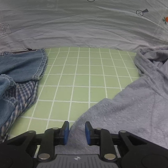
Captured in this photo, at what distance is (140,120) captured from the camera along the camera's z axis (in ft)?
0.623

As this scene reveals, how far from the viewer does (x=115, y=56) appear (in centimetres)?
38.4

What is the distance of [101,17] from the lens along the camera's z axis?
0.370m

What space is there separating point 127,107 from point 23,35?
49.1 cm

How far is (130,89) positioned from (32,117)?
0.226 metres

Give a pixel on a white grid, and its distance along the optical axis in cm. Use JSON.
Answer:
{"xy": [77, 72], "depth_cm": 30.5}

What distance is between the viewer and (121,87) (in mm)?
266

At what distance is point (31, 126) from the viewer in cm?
18.5

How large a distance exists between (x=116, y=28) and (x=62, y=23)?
210 mm

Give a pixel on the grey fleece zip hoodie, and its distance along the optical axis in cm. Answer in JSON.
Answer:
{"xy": [151, 105], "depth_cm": 20.9}

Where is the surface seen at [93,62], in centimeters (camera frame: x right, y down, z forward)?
(3.1, -6.9, 34.7)

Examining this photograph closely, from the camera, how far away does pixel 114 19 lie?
1.211 feet

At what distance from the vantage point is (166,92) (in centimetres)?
23.9

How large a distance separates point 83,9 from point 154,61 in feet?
1.059

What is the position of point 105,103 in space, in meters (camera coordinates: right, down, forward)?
(0.043, 0.037, 0.212)

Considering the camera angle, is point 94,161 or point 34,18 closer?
point 94,161

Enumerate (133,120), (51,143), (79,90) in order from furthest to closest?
(79,90) → (133,120) → (51,143)

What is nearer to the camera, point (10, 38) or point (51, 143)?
point (51, 143)

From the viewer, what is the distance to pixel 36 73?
280 mm
